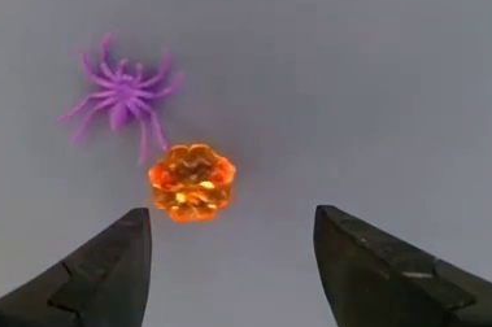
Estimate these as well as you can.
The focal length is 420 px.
How far away from the viewer does the orange trinket sit?
=> Around 11.7 cm
distance the orange trinket seen at (192, 182) and the purple spider seen at (122, 94)
=> Around 3.1 cm
What's the z-distance of the purple spider from the camera?
=> Around 11.3 cm
narrower than 5 cm, the orange trinket? (Y/N)
=> Y
